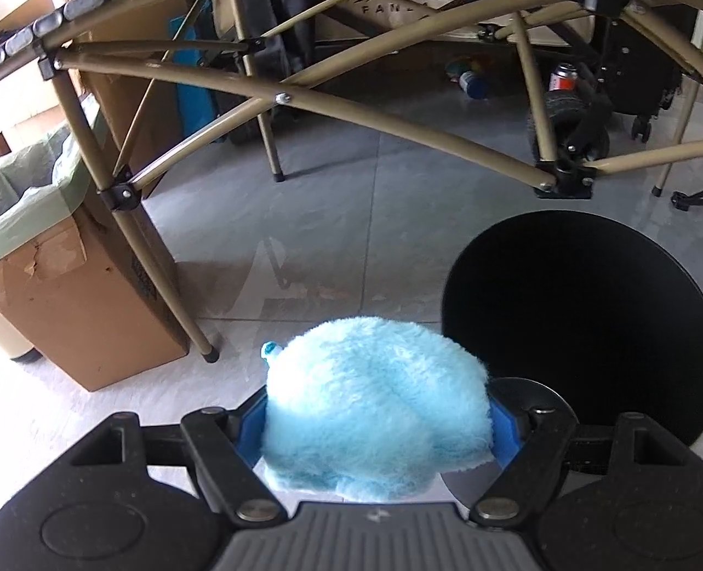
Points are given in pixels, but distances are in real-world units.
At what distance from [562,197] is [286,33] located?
1.974ft

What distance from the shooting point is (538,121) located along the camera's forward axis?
0.298m

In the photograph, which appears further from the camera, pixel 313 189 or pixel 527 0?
pixel 313 189

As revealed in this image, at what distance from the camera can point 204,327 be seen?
2.046 ft

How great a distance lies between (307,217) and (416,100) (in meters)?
0.512

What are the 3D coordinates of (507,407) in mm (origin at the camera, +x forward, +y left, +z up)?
(108, -44, -35)

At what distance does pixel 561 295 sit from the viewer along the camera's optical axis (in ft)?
1.213

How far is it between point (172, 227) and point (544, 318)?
723 millimetres

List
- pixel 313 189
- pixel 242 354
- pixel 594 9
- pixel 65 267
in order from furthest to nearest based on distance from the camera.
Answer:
pixel 313 189, pixel 242 354, pixel 65 267, pixel 594 9

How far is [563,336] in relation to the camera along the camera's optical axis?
409 millimetres

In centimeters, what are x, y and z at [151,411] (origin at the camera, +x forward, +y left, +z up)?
(53.8, 30.0, -18.5)

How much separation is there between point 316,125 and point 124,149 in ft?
2.225

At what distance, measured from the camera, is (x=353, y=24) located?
0.652 meters

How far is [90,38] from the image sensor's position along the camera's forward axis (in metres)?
0.552

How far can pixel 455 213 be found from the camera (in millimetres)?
715

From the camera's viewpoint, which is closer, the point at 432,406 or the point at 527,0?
the point at 432,406

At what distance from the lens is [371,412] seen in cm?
11.0

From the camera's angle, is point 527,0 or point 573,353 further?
point 573,353

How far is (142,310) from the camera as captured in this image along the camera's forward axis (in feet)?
1.625

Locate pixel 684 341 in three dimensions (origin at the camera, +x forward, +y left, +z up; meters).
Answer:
(0.249, -0.269, -0.045)

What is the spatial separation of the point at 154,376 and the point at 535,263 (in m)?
0.552

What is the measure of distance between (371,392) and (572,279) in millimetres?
313

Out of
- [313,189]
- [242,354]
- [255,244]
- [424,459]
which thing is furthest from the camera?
[313,189]
